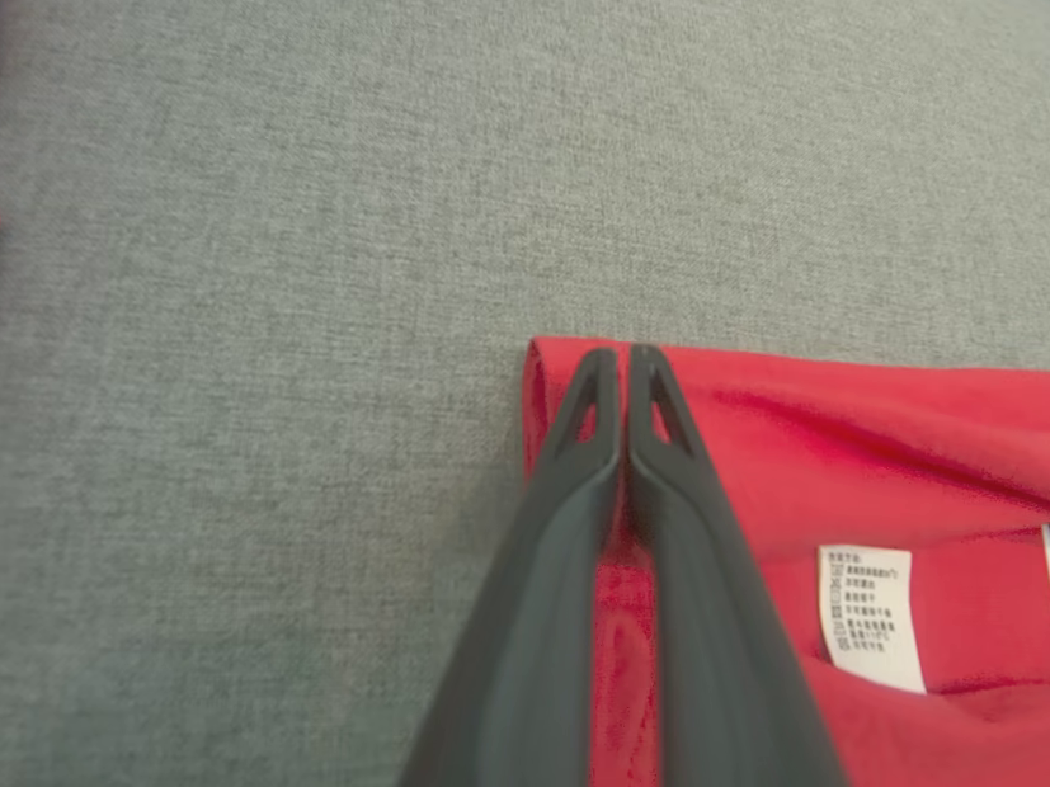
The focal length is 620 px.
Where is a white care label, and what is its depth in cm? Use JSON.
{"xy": [869, 632], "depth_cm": 13.9}
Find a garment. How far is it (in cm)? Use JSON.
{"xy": [965, 467], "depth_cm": 16.3}
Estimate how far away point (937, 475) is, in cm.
16.1
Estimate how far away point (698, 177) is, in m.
0.171
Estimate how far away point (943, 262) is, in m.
0.194
